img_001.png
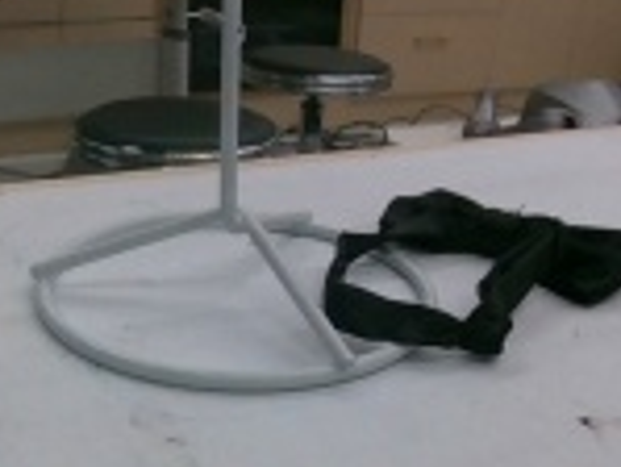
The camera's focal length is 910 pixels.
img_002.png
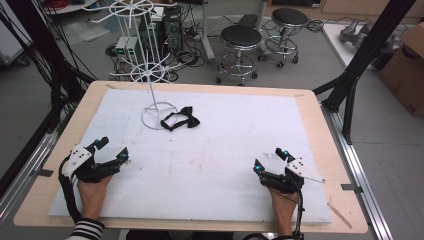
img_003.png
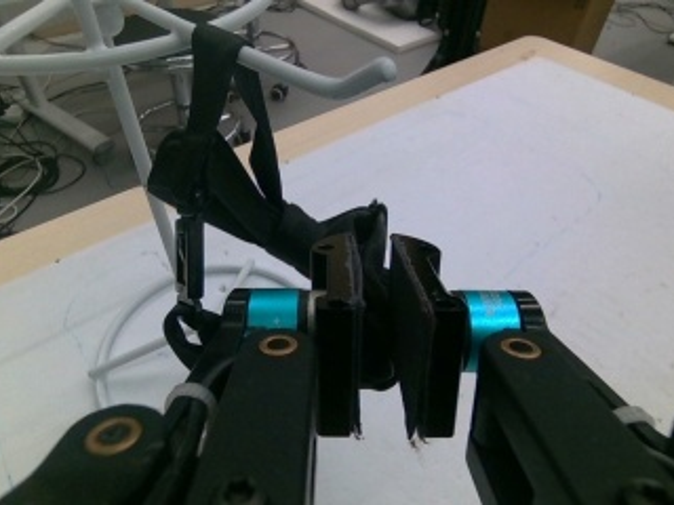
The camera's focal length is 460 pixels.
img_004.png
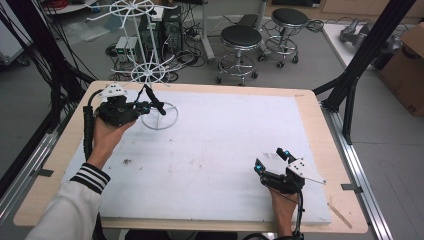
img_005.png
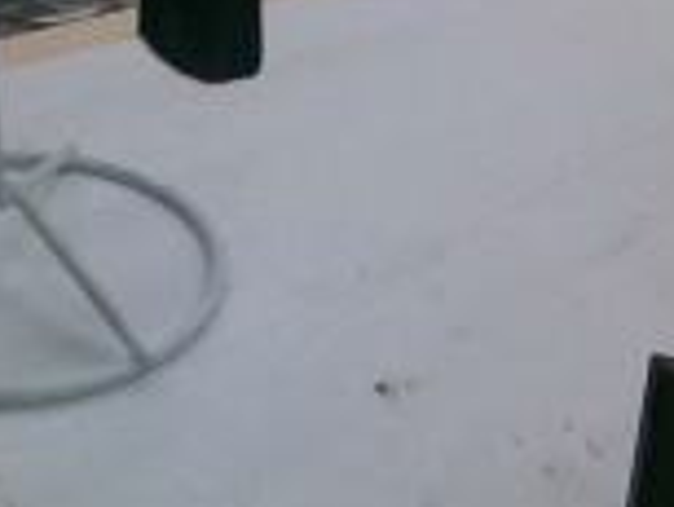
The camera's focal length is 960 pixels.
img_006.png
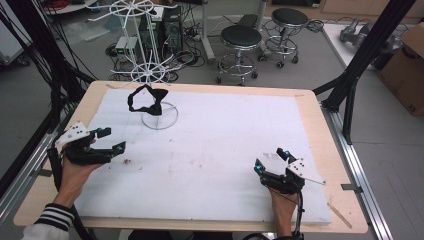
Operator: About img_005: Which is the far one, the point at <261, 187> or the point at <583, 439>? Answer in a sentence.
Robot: Depth comparison of the point at <261, 187> and the point at <583, 439>: the farther is the point at <261, 187>.
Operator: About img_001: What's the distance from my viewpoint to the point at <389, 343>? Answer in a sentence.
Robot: Looking through the camera, the point at <389, 343> is about 28.5 cm away.
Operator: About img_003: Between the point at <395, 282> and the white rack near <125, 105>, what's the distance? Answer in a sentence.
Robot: Taking depth into account, the point at <395, 282> and the white rack near <125, 105> are 10.3 cm apart.
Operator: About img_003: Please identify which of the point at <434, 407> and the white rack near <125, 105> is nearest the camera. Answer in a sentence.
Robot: Of the white rack near <125, 105> and the point at <434, 407>, the one nearer the lens is the point at <434, 407>.
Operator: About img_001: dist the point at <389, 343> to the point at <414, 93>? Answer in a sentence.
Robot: As the crow flies, the point at <389, 343> to the point at <414, 93> is 290.4 cm.
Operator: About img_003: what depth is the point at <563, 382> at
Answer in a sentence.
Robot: By my estimate, the point at <563, 382> is 6.1 cm from the camera.
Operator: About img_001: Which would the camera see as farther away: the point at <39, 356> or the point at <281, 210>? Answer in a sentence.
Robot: Between the point at <281, 210> and the point at <39, 356>, the one that lies farther from the camera is the point at <281, 210>.
